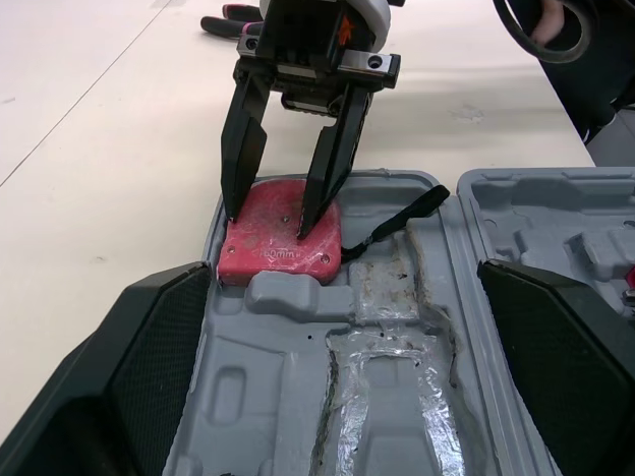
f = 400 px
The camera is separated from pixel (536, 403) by 8 cm.
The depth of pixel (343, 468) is 14 cm.
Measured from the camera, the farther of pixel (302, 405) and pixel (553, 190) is pixel (553, 190).
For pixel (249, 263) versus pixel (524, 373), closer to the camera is pixel (524, 373).
